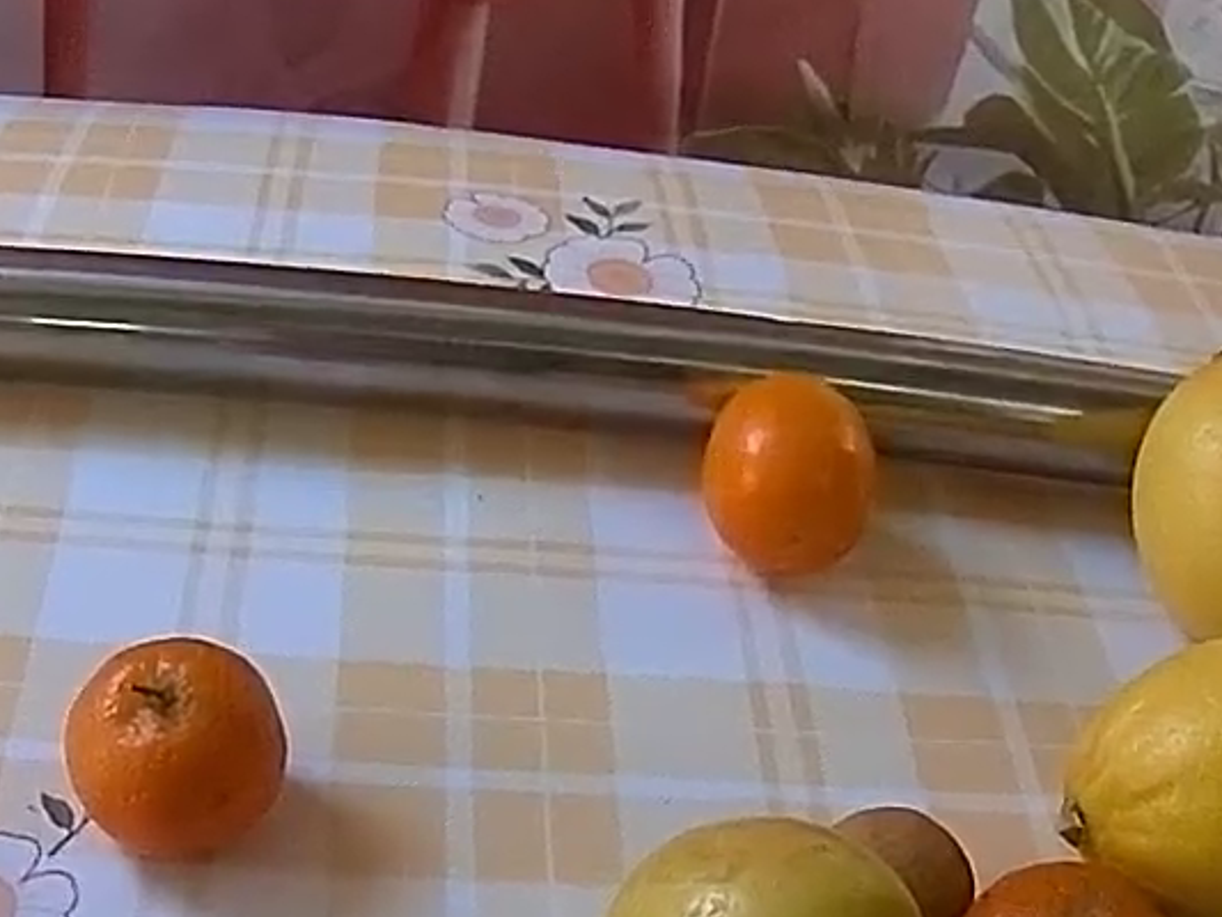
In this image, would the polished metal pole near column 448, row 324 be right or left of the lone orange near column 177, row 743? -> right
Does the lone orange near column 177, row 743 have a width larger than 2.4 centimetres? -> yes
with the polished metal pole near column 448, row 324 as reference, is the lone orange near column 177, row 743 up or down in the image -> down
